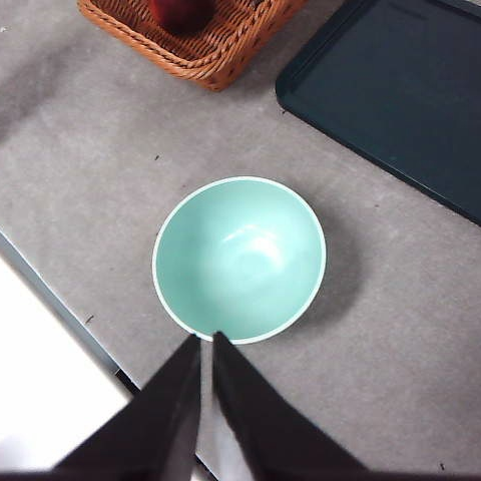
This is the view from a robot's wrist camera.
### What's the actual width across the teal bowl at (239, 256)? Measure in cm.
approx. 12.4 centimeters

